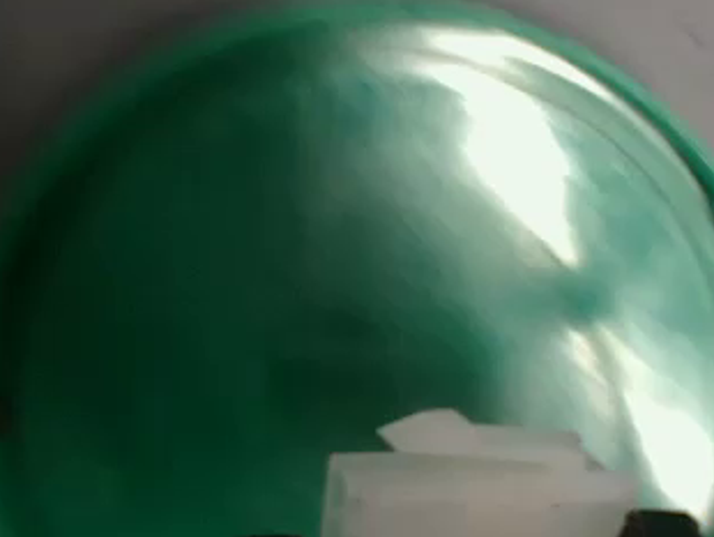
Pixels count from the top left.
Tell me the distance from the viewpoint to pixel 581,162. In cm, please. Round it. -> About 14 cm
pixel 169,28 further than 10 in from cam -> Nope
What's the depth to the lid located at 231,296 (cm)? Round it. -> About 15 cm
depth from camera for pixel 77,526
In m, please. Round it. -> About 0.15 m
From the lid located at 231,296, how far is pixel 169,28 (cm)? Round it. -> About 3 cm
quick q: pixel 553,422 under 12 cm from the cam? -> Nope
